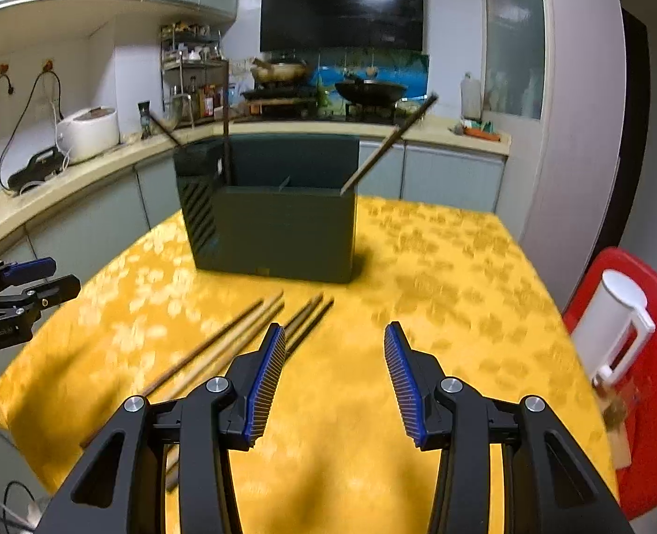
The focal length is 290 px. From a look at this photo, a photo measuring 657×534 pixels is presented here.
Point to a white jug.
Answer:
(614,324)

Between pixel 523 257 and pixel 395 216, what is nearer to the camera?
pixel 523 257

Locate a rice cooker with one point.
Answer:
(89, 132)

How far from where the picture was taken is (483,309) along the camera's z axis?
0.30 metres

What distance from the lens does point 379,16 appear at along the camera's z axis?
3.235ft

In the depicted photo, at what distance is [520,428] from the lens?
59mm

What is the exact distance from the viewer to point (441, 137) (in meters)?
0.89

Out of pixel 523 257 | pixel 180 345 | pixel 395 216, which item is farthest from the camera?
pixel 395 216

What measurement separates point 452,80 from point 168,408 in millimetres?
1654

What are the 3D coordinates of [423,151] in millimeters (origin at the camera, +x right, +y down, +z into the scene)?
(338, -414, 939)

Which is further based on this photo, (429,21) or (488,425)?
(429,21)

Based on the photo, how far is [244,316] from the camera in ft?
0.96

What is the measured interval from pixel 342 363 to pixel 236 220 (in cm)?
19.1

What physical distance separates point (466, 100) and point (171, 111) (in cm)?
150.1

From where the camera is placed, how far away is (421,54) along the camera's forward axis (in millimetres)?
1142

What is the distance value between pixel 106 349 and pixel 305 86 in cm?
132.3

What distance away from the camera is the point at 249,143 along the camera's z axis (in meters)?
0.30

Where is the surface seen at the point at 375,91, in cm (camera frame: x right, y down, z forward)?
(18.9, -71.2, 100.3)

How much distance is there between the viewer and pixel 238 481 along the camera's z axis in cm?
15.1
